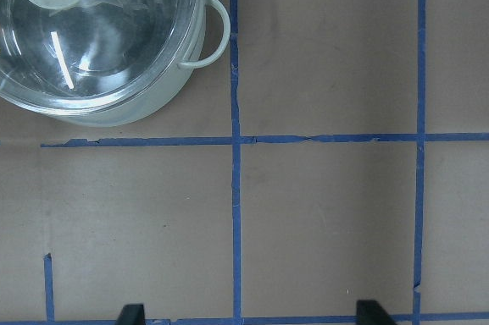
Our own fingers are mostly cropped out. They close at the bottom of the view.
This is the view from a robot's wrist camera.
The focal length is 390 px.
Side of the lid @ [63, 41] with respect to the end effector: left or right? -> left
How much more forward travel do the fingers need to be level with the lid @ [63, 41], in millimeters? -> 277
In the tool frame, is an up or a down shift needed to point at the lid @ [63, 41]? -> up
